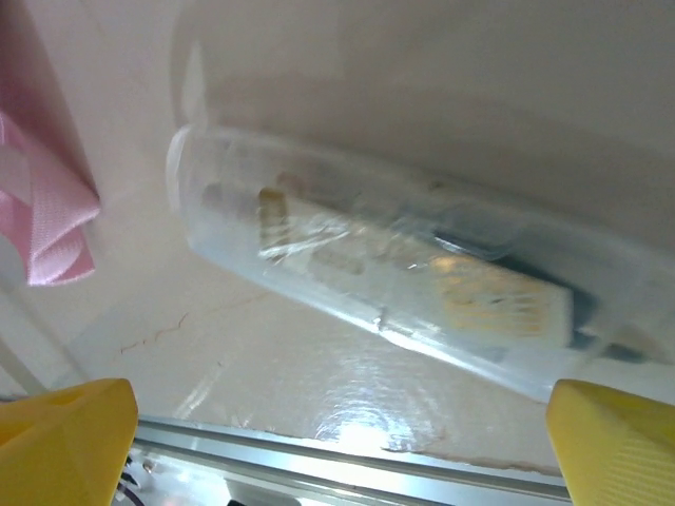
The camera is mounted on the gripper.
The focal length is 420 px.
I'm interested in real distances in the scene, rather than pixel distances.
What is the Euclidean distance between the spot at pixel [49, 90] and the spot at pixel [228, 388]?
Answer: 14.8 cm.
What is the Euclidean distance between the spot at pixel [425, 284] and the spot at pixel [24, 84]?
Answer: 14.3 cm.
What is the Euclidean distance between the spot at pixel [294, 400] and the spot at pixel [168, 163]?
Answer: 11.5 cm.
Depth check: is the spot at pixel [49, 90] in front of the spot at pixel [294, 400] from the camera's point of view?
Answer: Yes.
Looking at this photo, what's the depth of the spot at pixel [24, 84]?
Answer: 13.5 cm.
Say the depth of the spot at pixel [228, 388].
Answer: 20.9 cm.
